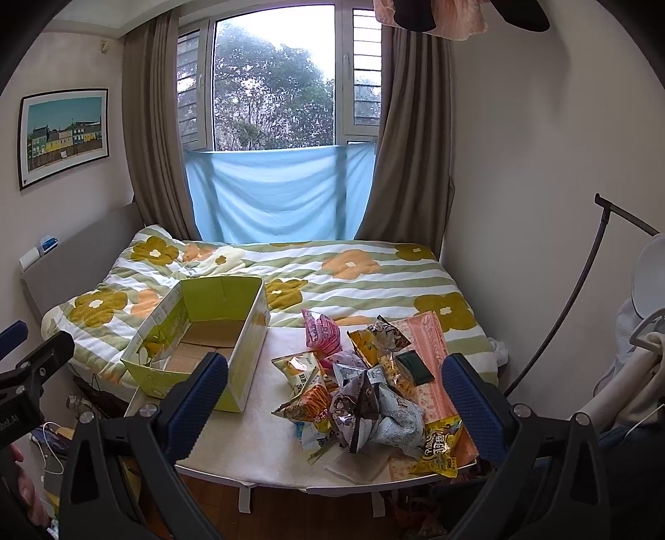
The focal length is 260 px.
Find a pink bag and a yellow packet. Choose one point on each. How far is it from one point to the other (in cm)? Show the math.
Pink bag: pixel (322, 332), depth ≈ 52.8 cm
Yellow packet: pixel (440, 446), depth ≈ 30.4 cm
Difference across the image ≈ 23.6 cm
Depth difference = 52.8 − 30.4 = 22.4 cm
Straight-line distance = √(difference across the image² + depth difference²) = √(23.6² + 22.4²) = 32.5 cm
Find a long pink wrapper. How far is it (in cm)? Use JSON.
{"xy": [432, 365], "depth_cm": 51.2}
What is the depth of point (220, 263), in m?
1.272
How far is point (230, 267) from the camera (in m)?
1.272
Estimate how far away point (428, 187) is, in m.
1.400
